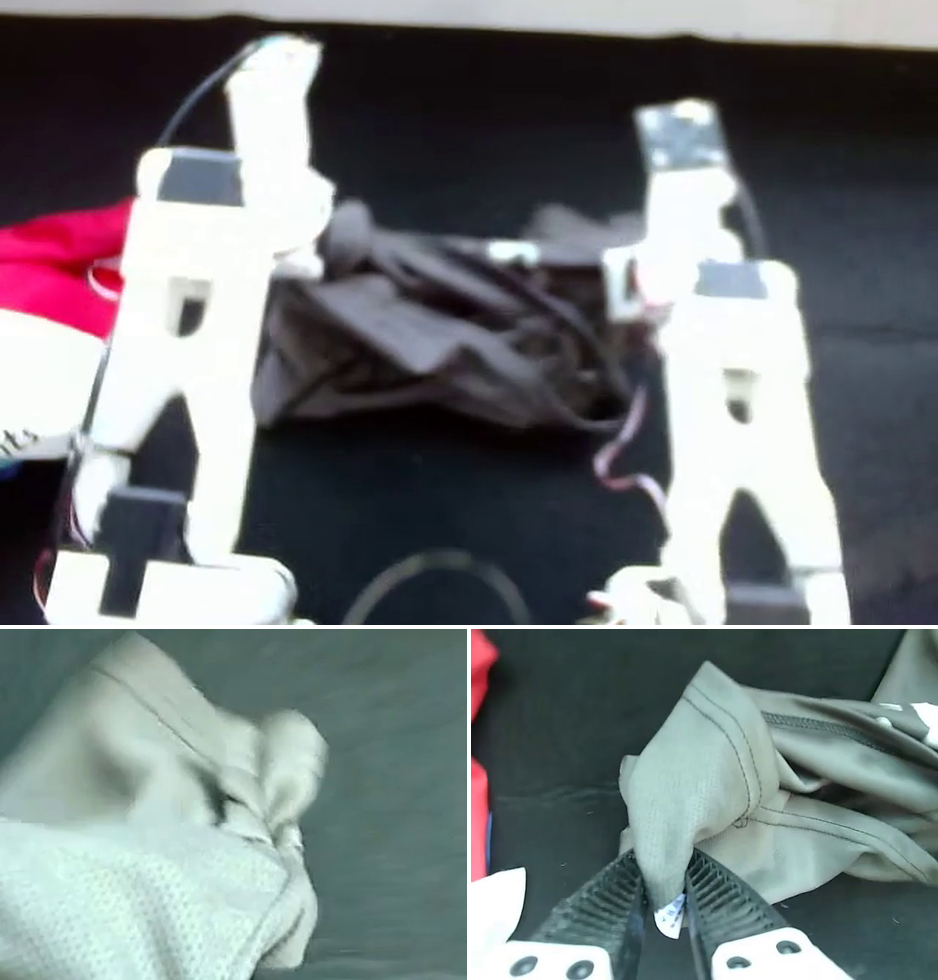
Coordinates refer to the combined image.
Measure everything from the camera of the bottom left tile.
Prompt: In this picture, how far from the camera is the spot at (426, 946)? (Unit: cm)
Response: About 21.2cm

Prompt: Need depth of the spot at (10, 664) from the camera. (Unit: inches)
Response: About 8.6in

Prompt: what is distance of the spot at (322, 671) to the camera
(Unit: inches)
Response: About 8.8in

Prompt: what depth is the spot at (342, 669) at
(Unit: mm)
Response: About 225mm

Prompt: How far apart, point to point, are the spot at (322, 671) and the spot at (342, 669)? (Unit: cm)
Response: About 0.7cm

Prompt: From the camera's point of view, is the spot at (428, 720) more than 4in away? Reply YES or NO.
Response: YES

